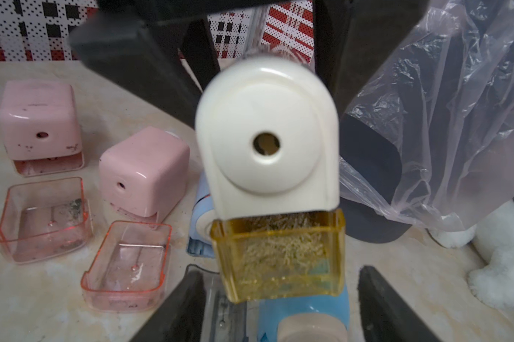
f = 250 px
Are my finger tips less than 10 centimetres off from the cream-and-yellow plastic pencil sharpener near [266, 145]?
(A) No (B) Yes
(B)
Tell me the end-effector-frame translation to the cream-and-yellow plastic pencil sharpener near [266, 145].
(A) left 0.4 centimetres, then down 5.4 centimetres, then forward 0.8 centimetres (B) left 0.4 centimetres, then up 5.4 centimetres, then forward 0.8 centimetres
(B)
